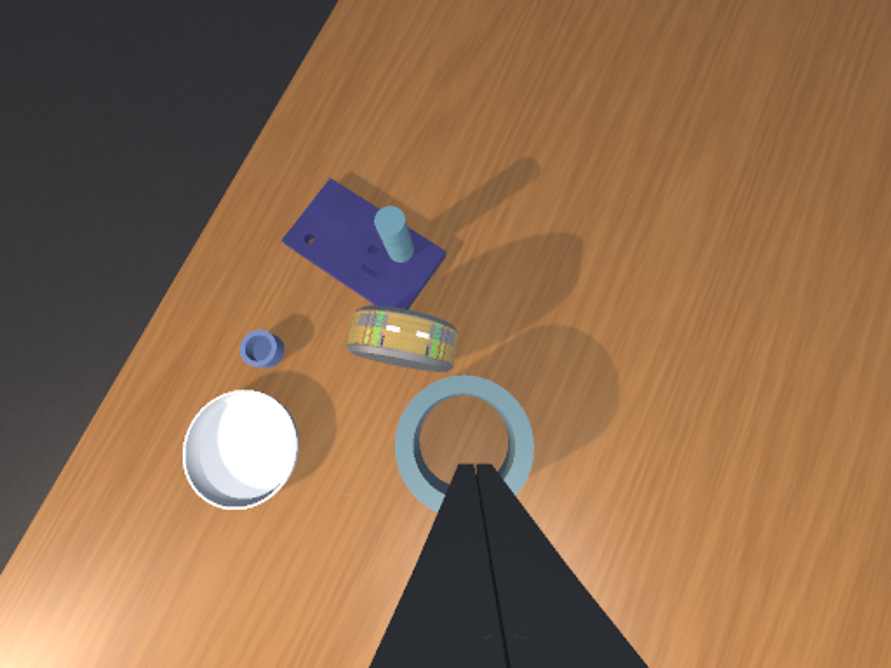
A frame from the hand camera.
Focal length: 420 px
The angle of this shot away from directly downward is 11 degrees.
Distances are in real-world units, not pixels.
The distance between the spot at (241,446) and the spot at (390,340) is 18.1 centimeters.
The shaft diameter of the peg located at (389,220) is 2.4 centimeters.
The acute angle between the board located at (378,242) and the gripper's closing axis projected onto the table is 35 degrees.
